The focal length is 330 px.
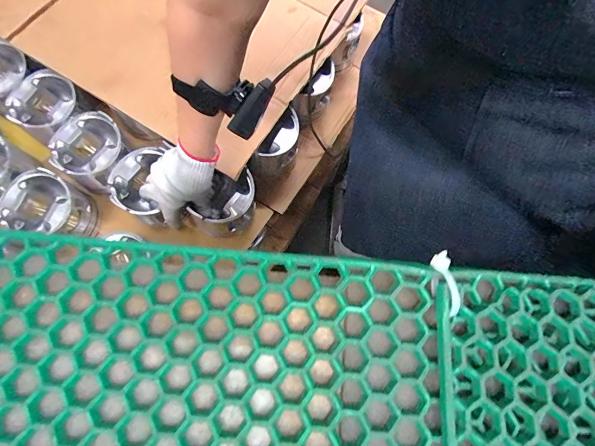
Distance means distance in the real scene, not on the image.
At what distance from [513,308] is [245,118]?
13.49 inches

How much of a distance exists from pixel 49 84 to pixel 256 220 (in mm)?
429

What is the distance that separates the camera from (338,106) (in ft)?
2.247

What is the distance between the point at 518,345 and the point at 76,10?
0.802m

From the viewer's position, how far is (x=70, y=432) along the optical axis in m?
0.112

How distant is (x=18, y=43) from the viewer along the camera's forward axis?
0.570 m

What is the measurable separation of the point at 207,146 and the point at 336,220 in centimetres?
46.8

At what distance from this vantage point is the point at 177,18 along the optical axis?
1.003 feet

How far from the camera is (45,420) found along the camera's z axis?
0.111m

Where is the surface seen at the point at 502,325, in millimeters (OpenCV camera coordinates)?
(77, 38, 125)

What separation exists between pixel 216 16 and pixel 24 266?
0.877ft

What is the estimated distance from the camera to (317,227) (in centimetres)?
84.5

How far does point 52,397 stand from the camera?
4.54 inches

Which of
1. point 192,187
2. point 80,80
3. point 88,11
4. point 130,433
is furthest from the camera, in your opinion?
point 88,11

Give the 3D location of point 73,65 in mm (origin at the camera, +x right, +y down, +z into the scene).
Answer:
(-377, -265, 560)

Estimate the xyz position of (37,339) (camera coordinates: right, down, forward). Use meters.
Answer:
(-0.096, 0.043, 0.120)

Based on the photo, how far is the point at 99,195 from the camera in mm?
568

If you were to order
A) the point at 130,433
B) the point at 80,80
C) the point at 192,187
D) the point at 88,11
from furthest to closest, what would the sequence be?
1. the point at 88,11
2. the point at 80,80
3. the point at 192,187
4. the point at 130,433

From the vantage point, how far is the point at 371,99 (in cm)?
39.6

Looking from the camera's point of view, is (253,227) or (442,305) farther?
(253,227)

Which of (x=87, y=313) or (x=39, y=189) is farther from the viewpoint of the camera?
(x=39, y=189)

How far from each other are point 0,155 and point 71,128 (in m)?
0.141
